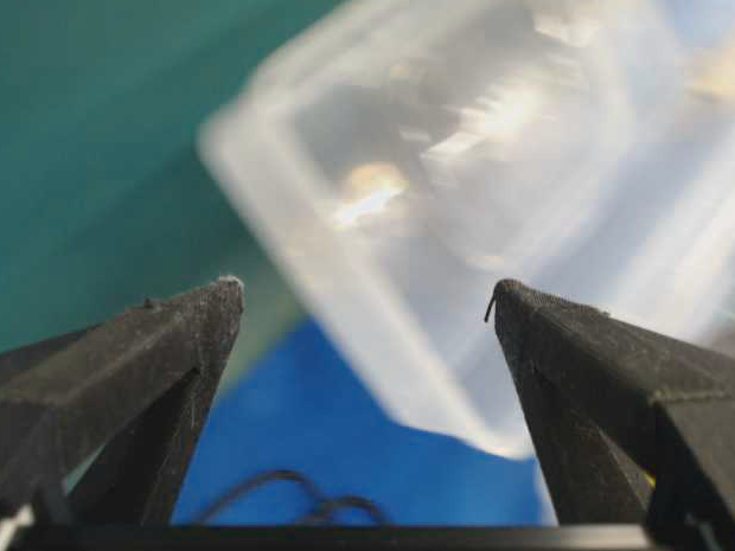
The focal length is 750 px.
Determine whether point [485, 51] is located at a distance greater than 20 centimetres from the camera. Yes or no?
yes
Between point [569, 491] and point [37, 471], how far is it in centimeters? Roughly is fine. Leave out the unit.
8
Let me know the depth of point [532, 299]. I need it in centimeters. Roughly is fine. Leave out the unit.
15
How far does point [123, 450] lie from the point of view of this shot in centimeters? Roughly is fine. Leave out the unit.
13
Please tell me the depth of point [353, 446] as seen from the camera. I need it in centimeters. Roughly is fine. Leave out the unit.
38
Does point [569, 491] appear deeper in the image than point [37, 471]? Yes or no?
yes
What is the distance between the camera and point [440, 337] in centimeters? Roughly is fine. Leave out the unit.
41
